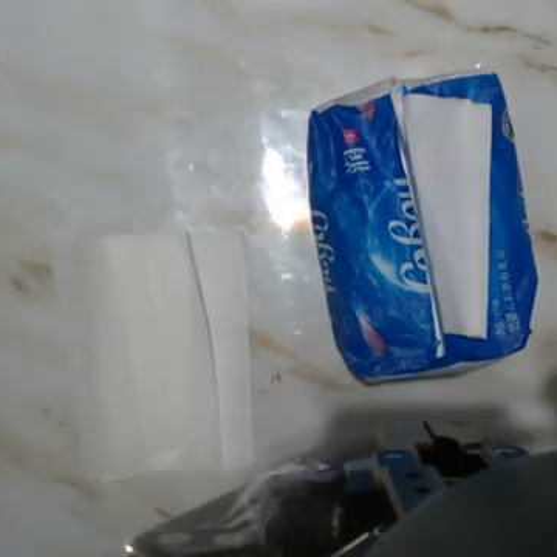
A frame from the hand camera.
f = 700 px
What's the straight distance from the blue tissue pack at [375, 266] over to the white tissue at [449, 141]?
Roughly 7.2 centimeters
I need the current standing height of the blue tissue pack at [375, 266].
Roughly 4.4 centimeters
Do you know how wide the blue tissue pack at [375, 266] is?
Roughly 10.7 centimeters
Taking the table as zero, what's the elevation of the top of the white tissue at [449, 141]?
Roughly 4.9 centimeters
